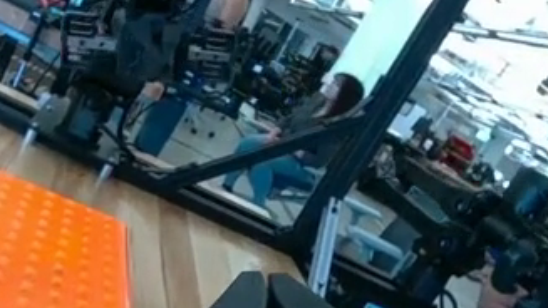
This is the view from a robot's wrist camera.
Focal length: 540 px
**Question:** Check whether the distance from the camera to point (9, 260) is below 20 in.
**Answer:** yes

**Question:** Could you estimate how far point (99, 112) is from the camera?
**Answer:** The depth is 28.7 in.

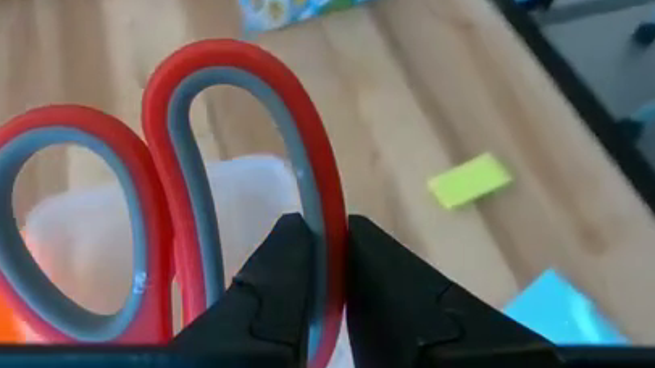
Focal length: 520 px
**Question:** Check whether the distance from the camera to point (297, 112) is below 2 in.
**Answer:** no

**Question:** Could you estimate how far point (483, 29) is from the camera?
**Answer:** The depth is 15.1 in.

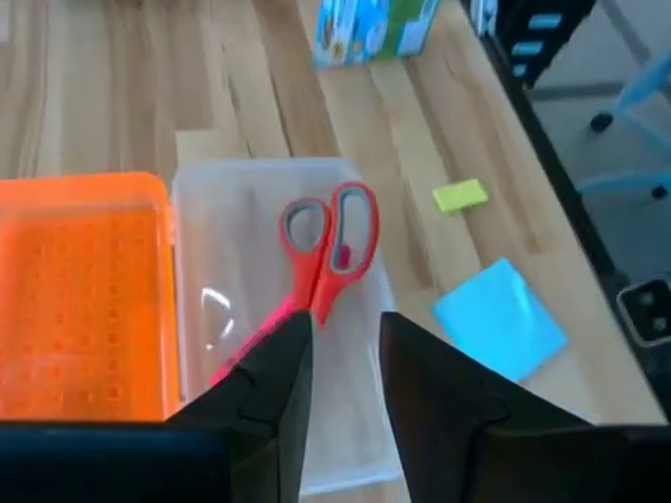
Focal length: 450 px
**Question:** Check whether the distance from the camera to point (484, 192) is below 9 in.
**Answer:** no

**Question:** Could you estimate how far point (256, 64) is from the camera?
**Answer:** The depth is 16.4 in.

